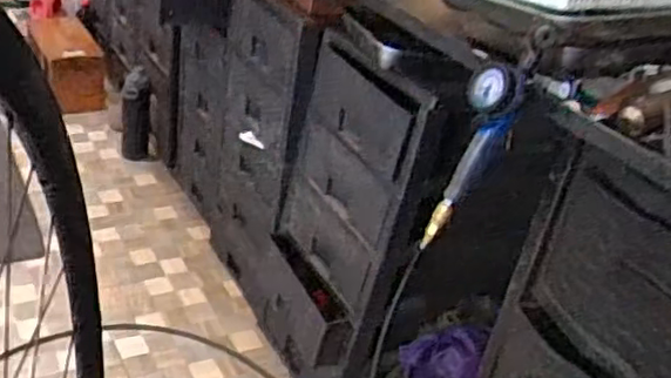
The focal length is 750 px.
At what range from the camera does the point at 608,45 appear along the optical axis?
43.56 inches

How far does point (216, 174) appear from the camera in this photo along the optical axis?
6.640 ft

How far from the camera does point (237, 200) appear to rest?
1883 millimetres

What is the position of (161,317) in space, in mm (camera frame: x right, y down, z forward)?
(-431, 317, 1801)

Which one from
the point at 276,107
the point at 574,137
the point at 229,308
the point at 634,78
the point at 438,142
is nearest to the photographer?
the point at 574,137

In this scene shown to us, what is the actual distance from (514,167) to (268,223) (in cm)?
74.7

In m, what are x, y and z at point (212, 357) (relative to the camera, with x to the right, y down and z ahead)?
(-0.285, 0.390, 1.699)

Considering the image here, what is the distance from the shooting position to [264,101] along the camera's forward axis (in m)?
1.677

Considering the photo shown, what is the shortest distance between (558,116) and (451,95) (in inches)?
10.33

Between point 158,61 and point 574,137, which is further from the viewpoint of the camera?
point 158,61

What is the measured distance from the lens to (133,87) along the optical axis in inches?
92.91

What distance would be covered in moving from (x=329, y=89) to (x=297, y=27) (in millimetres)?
148

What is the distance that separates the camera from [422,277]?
141.6 centimetres

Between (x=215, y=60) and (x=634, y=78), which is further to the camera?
(x=215, y=60)

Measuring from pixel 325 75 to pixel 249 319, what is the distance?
2.181 ft

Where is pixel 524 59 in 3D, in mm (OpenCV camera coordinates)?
(231, -159, 974)

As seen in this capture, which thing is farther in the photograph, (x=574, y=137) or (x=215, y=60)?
(x=215, y=60)

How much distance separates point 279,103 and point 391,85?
38.9 centimetres

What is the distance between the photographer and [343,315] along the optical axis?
1445mm

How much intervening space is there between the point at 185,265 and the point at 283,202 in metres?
0.469

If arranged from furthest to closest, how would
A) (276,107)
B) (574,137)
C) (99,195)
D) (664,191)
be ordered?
(99,195) > (276,107) > (574,137) > (664,191)

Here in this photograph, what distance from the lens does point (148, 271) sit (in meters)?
1.927

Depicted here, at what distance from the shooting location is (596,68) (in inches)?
43.78
